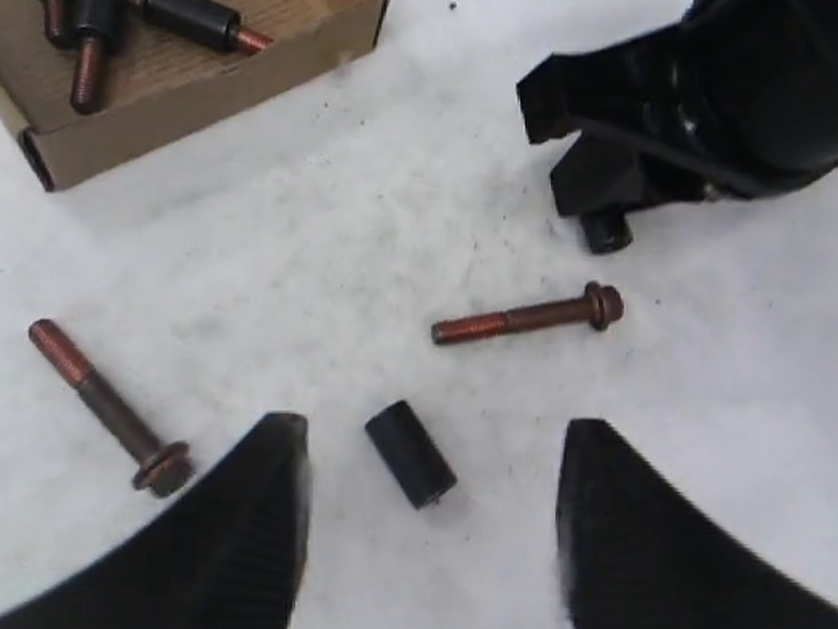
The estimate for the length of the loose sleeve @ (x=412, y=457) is 3 centimetres.
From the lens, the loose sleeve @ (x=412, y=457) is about 27 centimetres away.
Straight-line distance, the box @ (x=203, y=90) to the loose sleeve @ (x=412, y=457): 16 centimetres.
